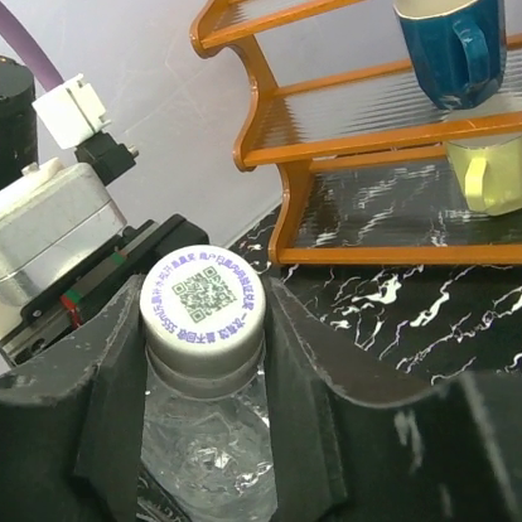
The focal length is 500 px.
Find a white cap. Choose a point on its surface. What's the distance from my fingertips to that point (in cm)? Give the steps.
Where the fingertips would meet: pixel (207, 289), depth ≈ 14.9 cm
White cap: pixel (203, 307), depth ≈ 11.5 cm
Ahead = object depth - fingertip depth = 11.5 - 14.9 = -3.4 cm
Right of the fingertips ≈ 0.0 cm
Down from the fingertips ≈ 0.0 cm
Distance = √(ahead² + right² + down²) = √((-3.4)² + 0.0² + 0.0²) = 3.4 cm
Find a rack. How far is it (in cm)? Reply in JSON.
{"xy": [388, 127], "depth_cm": 50.5}
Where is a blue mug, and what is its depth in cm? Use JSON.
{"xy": [450, 14], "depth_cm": 38.5}
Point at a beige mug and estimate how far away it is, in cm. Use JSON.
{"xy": [494, 168], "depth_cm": 46.7}
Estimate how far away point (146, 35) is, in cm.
61.6
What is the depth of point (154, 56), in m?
0.632
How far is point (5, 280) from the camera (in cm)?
13.3
